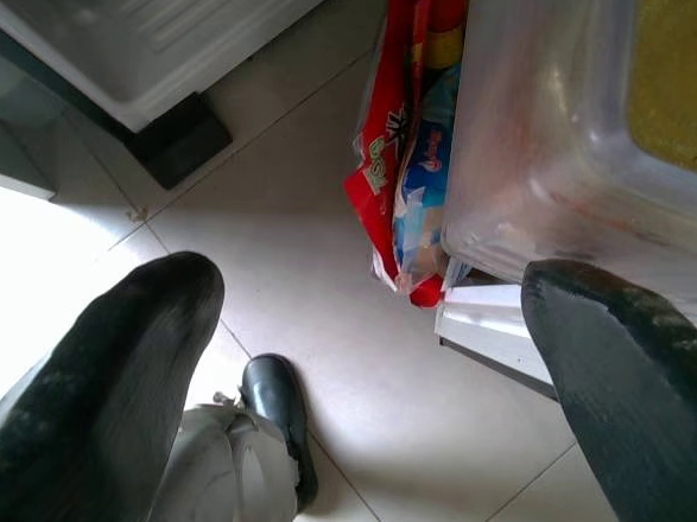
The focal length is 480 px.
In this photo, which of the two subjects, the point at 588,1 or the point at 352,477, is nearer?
the point at 588,1

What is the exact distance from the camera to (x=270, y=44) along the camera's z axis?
0.65 meters

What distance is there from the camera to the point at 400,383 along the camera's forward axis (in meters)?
0.64

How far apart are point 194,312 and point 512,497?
668mm

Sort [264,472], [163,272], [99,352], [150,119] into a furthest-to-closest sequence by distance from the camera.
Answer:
[150,119], [264,472], [163,272], [99,352]

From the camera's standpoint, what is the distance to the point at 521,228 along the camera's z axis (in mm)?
103

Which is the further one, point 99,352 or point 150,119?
point 150,119

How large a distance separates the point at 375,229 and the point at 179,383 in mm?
315

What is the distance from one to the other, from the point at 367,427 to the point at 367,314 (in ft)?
0.48

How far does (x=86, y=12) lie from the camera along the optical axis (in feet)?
1.79

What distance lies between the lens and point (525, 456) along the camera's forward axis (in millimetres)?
635

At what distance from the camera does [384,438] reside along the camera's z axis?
634 mm

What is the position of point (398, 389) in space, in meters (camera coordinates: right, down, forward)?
(0.066, 0.170, 0.638)

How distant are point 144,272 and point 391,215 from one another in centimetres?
31.7

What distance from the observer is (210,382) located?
0.64 m

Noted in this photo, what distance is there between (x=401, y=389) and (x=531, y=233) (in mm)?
564

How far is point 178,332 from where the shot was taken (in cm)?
8.1

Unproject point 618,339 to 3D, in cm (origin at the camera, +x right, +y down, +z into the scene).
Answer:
(3.9, 1.1, 6.9)

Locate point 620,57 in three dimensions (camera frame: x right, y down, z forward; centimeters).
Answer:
(3.7, -2.8, 6.5)

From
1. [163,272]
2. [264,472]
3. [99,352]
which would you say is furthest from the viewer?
[264,472]

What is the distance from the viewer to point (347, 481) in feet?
2.07

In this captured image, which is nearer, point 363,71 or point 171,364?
point 171,364

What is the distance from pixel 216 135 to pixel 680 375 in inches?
25.08
